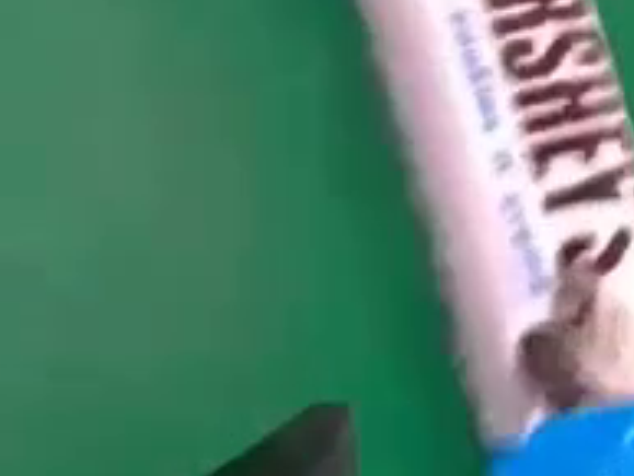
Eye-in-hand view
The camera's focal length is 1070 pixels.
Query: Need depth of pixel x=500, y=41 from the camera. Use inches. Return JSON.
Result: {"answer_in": 5.1}
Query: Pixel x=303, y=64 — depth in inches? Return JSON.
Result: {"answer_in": 5.6}
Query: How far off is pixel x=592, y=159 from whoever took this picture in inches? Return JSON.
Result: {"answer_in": 5.0}
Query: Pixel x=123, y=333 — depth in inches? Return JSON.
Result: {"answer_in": 5.5}
